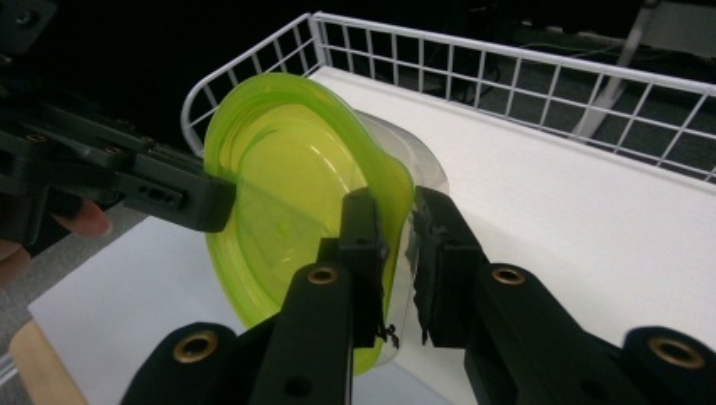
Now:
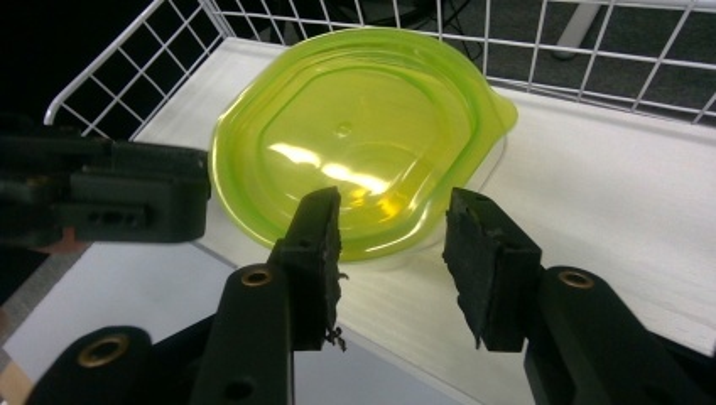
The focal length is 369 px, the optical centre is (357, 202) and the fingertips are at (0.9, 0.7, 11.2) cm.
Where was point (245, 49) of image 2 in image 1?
[339, 77]
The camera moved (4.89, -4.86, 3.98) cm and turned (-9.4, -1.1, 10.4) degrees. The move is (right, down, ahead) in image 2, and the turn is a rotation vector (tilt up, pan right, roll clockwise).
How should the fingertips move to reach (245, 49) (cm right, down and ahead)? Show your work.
Match in image 1: (339, 77)
Lens distortion: small
Corrected for the turn = (339, 77) rotated by (9.4, 1.1, -10.4) degrees = (315, 11)
Parallax in x = 315 - 245 = 70 px
Pixels from centre = 315 - 357 = -42 px
Depth = (focal length × move right - pixels from centre × move ahead) / parallax = (369 × 4.89 - (-42) × 3.98) / 70 = (1804.41 - (-167.16)) / 70 = 1971.57 / 70 = 28.2 cm
Right of the camera = (x - centre x) × depth / focal length = (245 - 357) × 28.2 / 369 = -8.6 cm
Down from the camera = (y - centre y) × depth / focal length = (49 - 202) × 28.2 / 369 = -11.7 cm
Offset = (right, down, depth) - fingertips = (-8.6, -11.7, 28.2) - (0.9, 0.7, 11.2) = (-9.5, -12.4, 17.0) cm
Between the fingers? no
